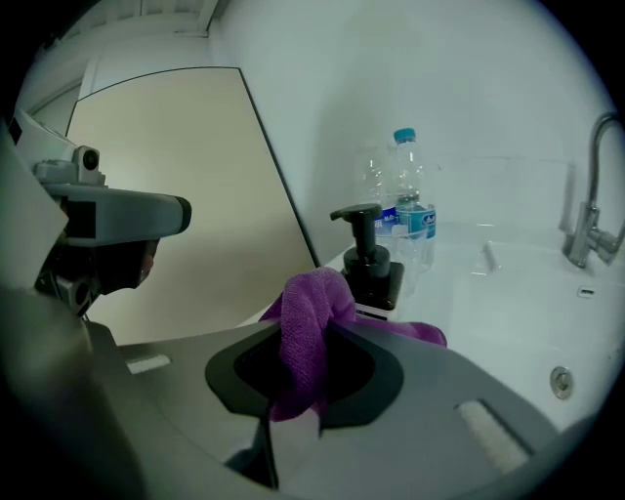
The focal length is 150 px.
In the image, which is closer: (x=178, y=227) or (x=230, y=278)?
(x=178, y=227)

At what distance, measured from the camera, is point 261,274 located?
21.32 inches

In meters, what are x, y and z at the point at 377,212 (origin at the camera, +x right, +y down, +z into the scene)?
(0.053, -0.028, 0.112)

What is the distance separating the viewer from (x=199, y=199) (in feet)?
1.466

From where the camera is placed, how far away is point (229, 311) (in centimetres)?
47.0

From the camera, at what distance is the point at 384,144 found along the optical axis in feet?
0.957

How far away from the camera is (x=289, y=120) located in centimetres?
45.2

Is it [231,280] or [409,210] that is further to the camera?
[231,280]

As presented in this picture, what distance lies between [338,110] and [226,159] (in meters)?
0.451

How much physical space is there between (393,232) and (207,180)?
61.9 cm

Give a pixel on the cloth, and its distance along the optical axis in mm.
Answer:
[311, 305], 86 mm

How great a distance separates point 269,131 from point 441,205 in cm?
71.2

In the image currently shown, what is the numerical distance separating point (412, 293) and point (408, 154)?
0.658ft

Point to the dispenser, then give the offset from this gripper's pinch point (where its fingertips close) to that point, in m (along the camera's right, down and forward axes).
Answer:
[372,270], offset (0.061, -0.032, 0.020)

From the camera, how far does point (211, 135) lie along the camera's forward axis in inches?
17.88

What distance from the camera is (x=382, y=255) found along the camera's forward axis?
0.130 metres

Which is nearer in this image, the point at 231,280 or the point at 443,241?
the point at 443,241

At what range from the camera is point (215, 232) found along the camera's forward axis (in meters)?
0.470

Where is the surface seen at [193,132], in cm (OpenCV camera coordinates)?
(-48.8, -47.3, 41.5)
